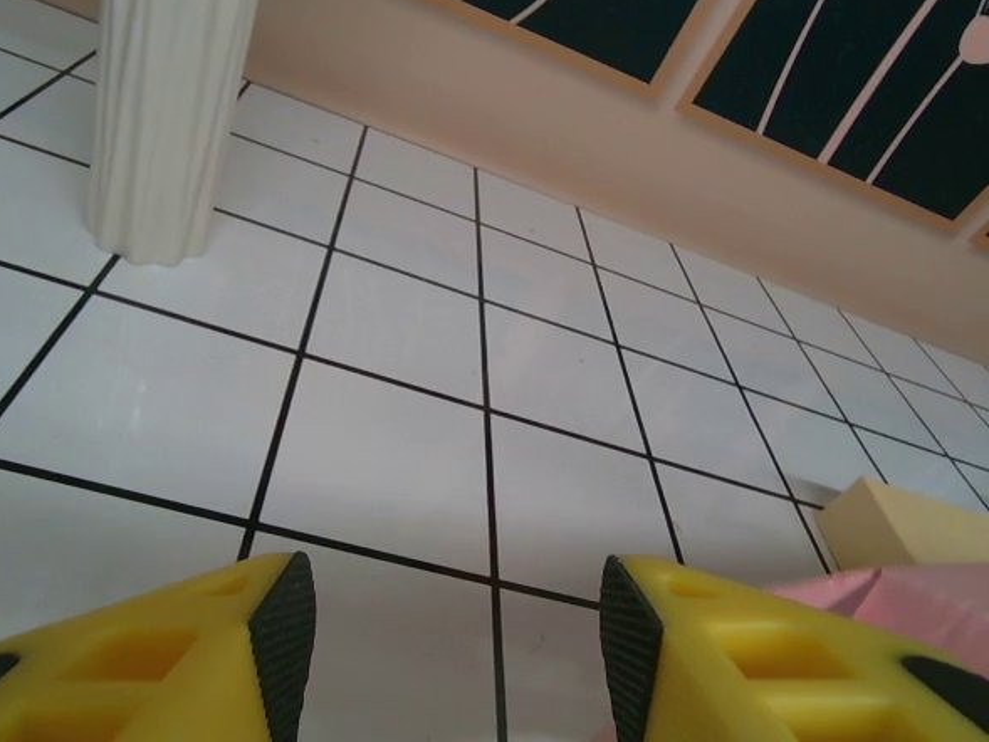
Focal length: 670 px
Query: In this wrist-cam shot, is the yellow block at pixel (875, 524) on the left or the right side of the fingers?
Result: right
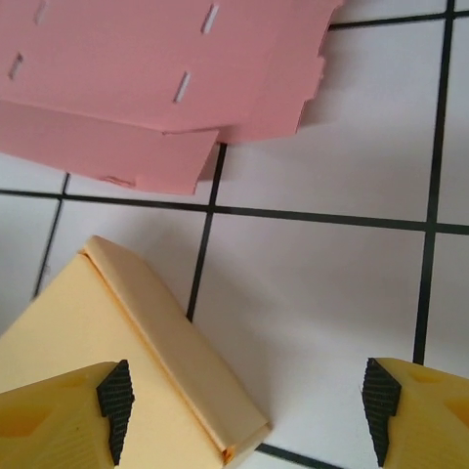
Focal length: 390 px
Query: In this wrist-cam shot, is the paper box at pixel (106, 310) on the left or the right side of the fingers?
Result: left
